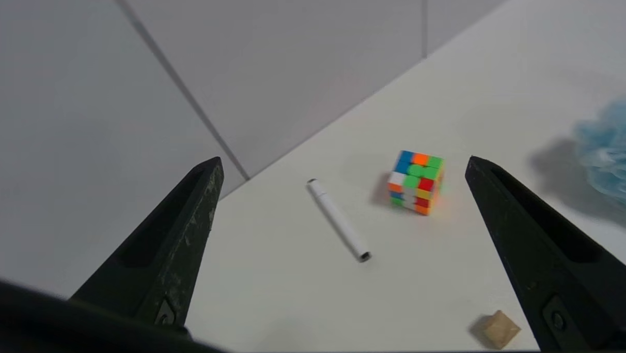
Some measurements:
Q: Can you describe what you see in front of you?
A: I see a pale surface with a pen or marker, a multicoloured puzzle cube and a small tan block on it. Something light blue and crumpled is at the right edge, and a grey panel stands behind. My two black gripper fingers are open on either side of the view.
Q: What's the depth to the multicoloured puzzle cube near (415, 182)? A rough figure will do.
A: Approx. 0.41 m
Q: Guess how far the surface at (334, 94) is from the lens. A rough figure will do.
A: Approx. 0.57 m
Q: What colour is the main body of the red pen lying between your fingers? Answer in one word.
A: White
Q: I'd like to know the distance between the white pen near (338, 220) and the multicoloured puzzle cube near (415, 182). A rough figure will do.
A: Approx. 0.12 m
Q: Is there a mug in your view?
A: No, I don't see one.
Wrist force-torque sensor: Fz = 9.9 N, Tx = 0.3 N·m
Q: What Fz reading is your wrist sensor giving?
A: My wrist sensor reads an Fz of 9.9 N.
